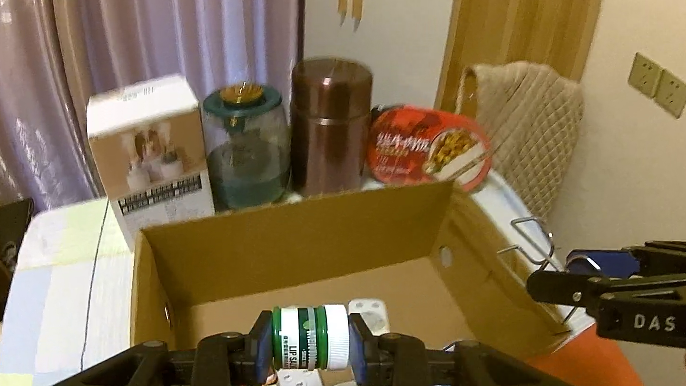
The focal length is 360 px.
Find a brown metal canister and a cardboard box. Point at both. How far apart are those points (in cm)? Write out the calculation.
Brown metal canister: at (330, 105), depth ≈ 42.5 cm
Cardboard box: at (145, 129), depth ≈ 34.2 cm
Offset across the image ≈ 20.8 cm
Depth offset = 42.5 - 34.2 = 8.3 cm
Distance = √(offset across the image² + depth offset²) = √(20.8² + 8.3²) = 22.4 cm
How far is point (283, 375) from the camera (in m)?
0.318
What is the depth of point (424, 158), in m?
0.523
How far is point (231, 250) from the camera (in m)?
0.342
